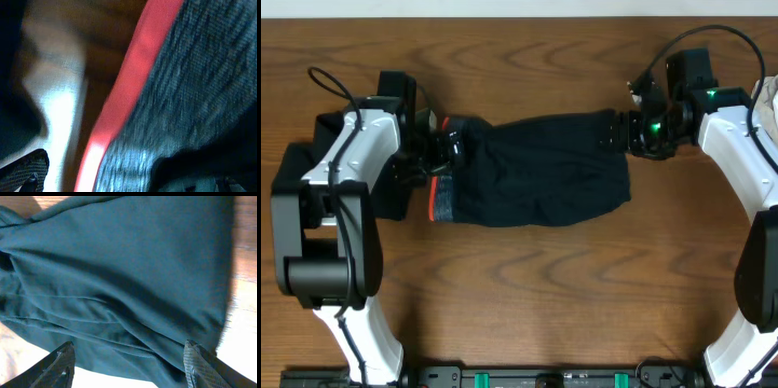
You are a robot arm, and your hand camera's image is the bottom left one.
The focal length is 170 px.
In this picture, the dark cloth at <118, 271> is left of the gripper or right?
left

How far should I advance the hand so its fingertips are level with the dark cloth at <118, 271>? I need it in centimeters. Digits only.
11.8

